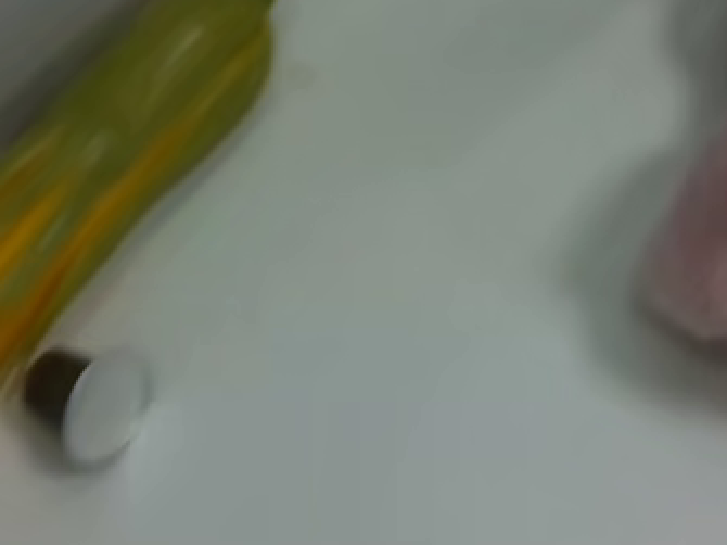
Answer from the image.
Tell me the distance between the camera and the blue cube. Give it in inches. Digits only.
can't see any blue cube

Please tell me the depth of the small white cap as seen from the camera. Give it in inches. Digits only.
16.4

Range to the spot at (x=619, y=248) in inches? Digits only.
17.0

